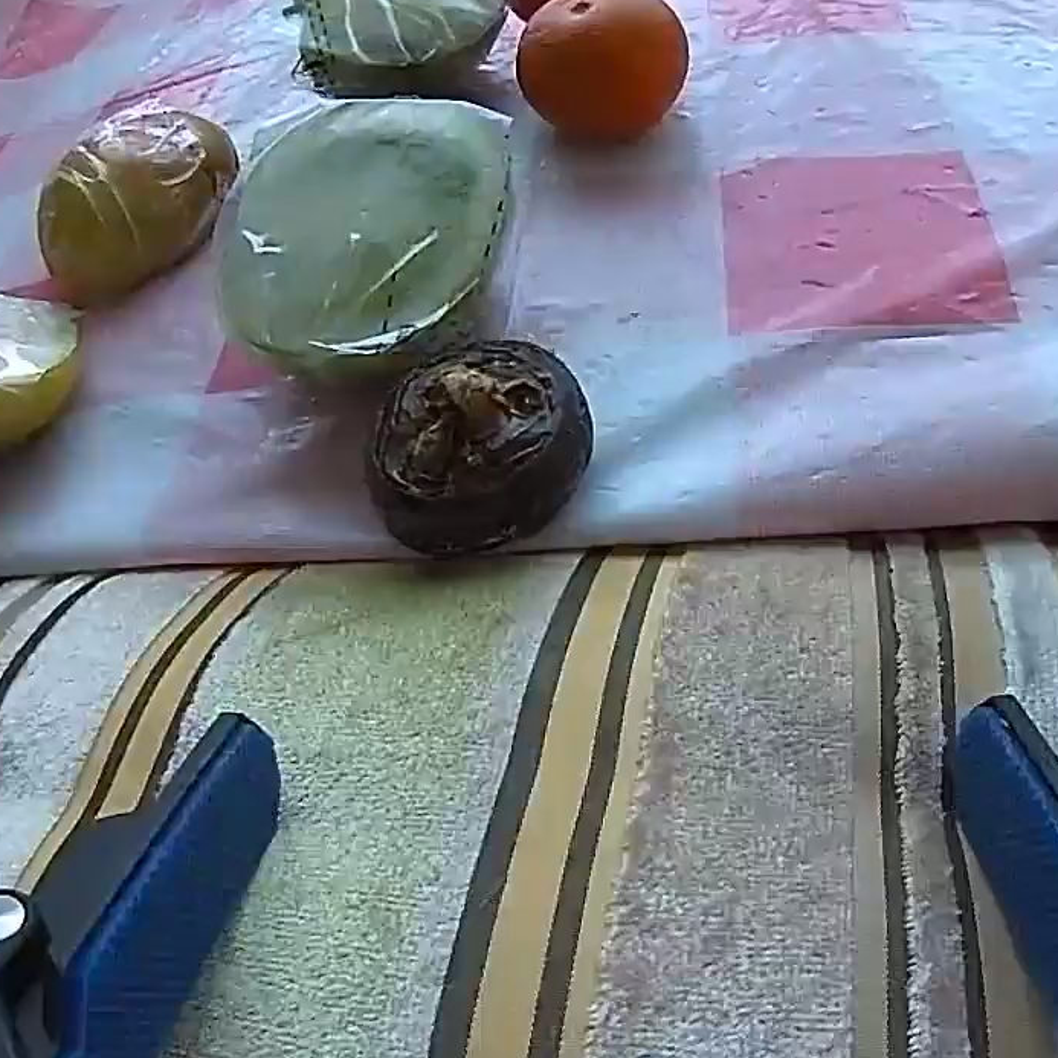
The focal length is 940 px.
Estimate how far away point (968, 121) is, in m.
0.202
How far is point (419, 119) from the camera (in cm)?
17.3
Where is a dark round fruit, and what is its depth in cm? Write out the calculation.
Position in the image: (481, 445)
Endpoints: (369, 483), (587, 410)
Apparent size = √((587 − 369)² + (483 − 410)²) = 230 px
Physical size ≈ 3.7 cm
Distance = focal length × physical size ÷ apparent size = 940 × 3.7 ÷ 230 = 15.1 cm
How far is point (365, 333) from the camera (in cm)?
15.7
